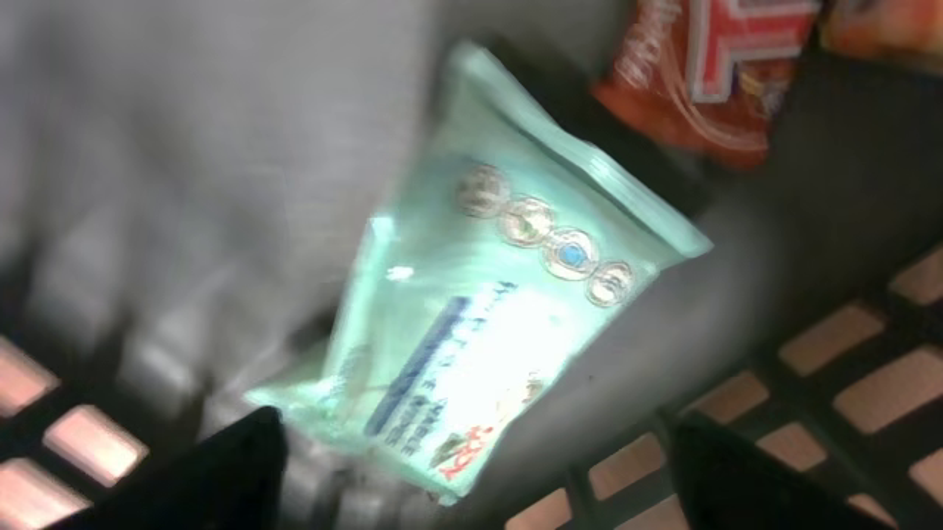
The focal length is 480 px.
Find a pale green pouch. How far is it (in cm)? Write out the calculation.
Pixel: (486, 296)
Edges: (391, 467), (585, 143)
Span in the image = √((585 − 391)² + (467 − 143)²) = 378 px
Actual span ≈ 11.1 cm
Distance = focal length × actual span / span in the image = 480 × 11.1 / 378 = 14.1 cm
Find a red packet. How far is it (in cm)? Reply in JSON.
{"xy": [707, 61], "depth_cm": 12.1}
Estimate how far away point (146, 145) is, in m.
0.145
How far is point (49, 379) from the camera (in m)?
0.155
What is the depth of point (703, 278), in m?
0.156
